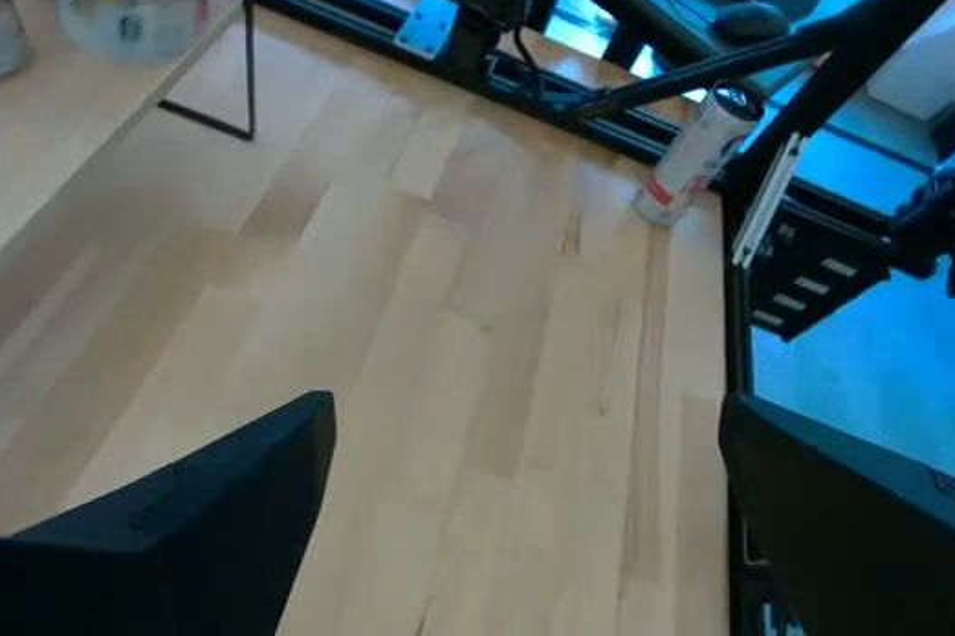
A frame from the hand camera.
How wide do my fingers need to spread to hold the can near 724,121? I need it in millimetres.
53 mm
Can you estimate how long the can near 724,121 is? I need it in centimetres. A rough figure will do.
16 cm
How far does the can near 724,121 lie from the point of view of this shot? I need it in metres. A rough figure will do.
0.55 m
